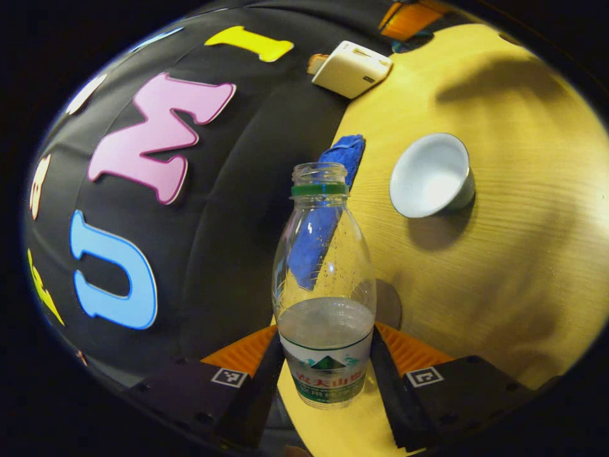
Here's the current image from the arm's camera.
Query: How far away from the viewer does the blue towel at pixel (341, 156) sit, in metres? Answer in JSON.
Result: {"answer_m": 0.351}
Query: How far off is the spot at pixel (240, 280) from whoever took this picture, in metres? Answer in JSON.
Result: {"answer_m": 0.438}
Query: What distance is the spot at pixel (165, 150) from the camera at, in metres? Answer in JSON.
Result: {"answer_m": 0.319}
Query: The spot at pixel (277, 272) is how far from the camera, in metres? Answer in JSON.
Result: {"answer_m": 0.095}
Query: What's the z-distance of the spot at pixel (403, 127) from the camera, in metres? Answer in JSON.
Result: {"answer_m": 0.230}
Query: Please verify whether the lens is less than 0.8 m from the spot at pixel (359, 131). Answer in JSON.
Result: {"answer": true}
